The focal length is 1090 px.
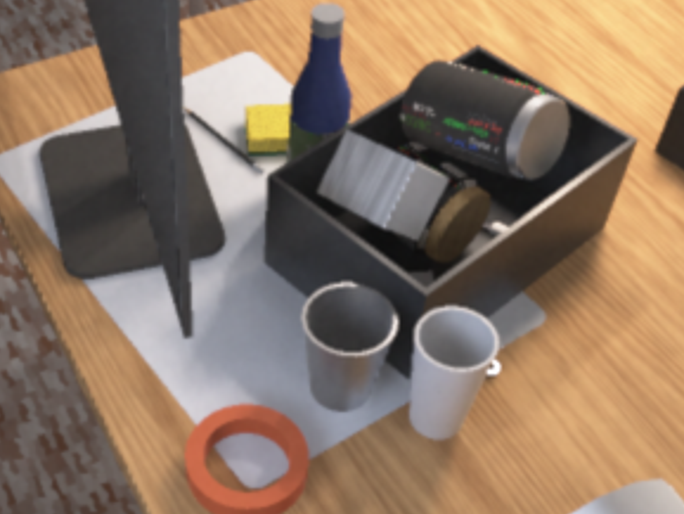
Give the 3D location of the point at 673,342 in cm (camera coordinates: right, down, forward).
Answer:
(31.6, 8.3, 108.6)

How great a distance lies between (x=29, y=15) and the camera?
2442mm

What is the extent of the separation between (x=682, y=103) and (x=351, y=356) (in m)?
0.52

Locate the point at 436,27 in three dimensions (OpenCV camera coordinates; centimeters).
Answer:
(11.5, -28.4, 141.3)

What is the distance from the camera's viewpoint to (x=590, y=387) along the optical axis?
1040 mm

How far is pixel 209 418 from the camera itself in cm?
95.1

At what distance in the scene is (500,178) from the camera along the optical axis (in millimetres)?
1224

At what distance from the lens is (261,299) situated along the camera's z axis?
1083 millimetres

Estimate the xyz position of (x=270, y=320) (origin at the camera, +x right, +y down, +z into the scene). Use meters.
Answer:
(-0.069, 0.062, 1.065)

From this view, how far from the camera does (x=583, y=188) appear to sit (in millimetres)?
1069

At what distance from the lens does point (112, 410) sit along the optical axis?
97.6cm

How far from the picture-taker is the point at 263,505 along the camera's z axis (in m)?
0.90

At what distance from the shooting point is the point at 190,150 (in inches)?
47.69
